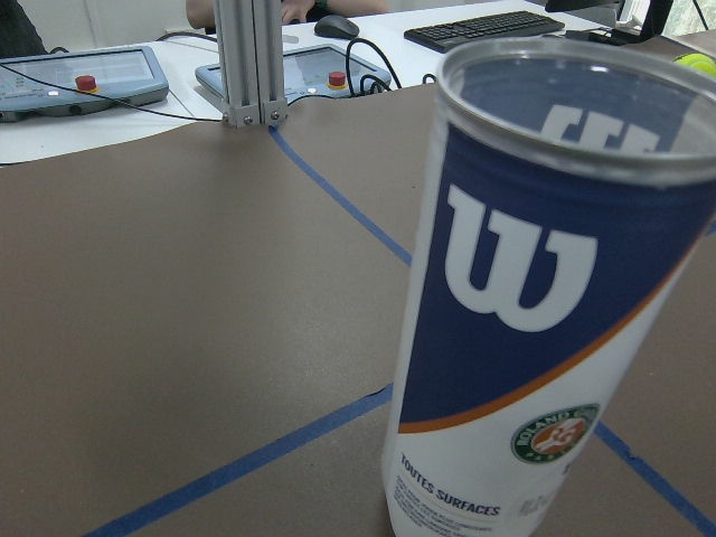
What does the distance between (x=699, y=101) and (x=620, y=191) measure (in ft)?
0.191

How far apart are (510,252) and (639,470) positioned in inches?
9.06

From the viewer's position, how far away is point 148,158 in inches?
20.43

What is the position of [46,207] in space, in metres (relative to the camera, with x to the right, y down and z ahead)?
(-0.268, -0.054, 0.446)

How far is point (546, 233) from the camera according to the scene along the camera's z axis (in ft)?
0.364

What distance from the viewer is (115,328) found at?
34.3 centimetres

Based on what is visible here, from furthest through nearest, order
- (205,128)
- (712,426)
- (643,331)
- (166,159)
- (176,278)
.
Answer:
(205,128) → (166,159) → (176,278) → (712,426) → (643,331)

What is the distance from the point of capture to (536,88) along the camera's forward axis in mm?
155

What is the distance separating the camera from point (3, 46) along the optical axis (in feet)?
3.365

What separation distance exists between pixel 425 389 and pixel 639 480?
0.601 ft

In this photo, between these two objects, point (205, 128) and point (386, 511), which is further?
point (205, 128)

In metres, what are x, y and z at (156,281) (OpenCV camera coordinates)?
(-0.148, 0.008, 0.381)

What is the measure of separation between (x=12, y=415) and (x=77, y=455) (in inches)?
2.03

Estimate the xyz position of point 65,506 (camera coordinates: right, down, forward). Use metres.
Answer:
(-0.143, 0.115, 0.252)

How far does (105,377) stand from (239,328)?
85 mm

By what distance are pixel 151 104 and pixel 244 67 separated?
0.393 m

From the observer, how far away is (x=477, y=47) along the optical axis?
0.142 m

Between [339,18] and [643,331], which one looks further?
[339,18]

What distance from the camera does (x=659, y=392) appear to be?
322mm

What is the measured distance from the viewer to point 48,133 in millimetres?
758

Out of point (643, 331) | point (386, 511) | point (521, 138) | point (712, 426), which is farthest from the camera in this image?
point (712, 426)

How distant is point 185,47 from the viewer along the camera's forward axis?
1092 mm
